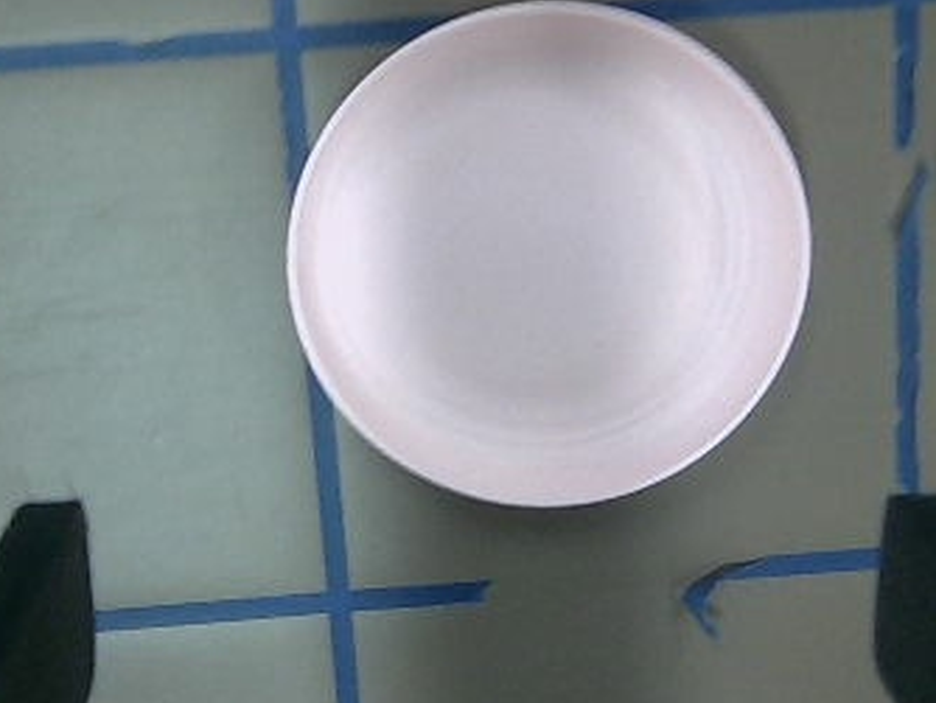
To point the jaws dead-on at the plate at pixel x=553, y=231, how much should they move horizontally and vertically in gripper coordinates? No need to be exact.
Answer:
Right by 5 cm, down by 4 cm.
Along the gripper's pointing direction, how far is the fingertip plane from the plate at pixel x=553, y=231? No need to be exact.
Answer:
36 cm.
